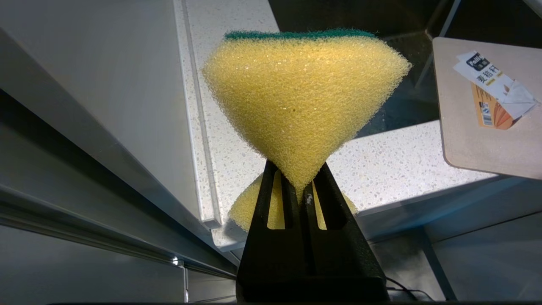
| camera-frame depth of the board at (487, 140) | 37.7 centimetres |
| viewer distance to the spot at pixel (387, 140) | 37.8 centimetres |
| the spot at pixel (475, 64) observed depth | 43.9 centimetres |
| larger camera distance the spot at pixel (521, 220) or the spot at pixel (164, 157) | the spot at pixel (521, 220) |
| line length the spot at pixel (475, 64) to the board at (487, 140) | 14.2 centimetres |
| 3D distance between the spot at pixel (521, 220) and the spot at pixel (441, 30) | 52.5 centimetres |
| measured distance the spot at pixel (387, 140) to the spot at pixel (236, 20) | 32.5 centimetres |
